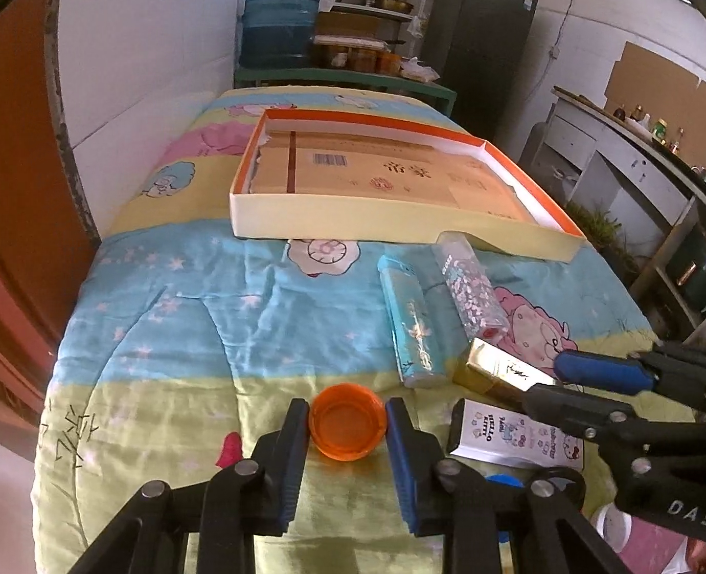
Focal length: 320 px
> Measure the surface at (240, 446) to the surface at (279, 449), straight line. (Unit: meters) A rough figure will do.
0.04 m
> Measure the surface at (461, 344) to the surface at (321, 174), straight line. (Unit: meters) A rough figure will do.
0.19 m
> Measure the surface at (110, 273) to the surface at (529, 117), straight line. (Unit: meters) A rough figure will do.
2.55 m
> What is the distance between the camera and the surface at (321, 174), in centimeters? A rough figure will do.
27 cm
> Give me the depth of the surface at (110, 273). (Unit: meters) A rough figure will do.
0.16 m
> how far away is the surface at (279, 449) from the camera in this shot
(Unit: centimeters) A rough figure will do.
8 cm
